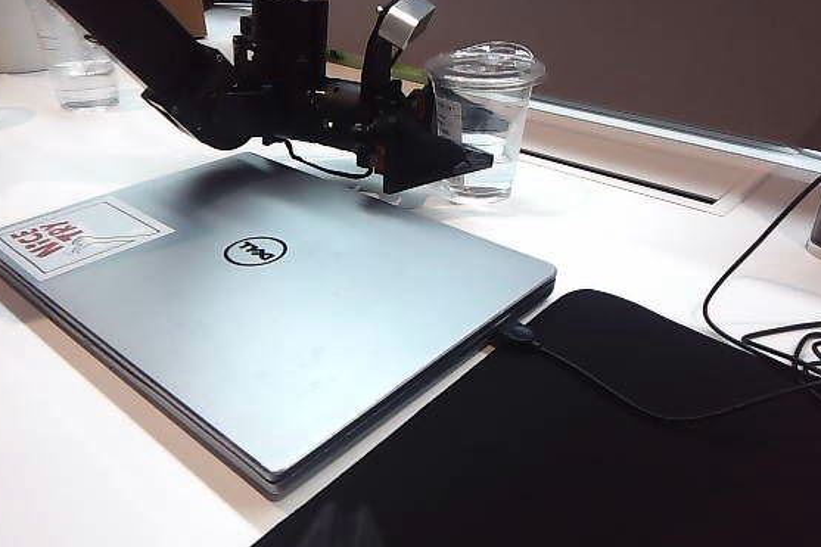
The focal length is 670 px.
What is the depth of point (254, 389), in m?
0.32
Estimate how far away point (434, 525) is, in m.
0.26
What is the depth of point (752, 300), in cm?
42.3
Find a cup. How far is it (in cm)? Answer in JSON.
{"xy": [485, 80], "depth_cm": 49.9}
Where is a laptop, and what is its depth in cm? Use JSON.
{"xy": [270, 301], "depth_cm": 38.4}
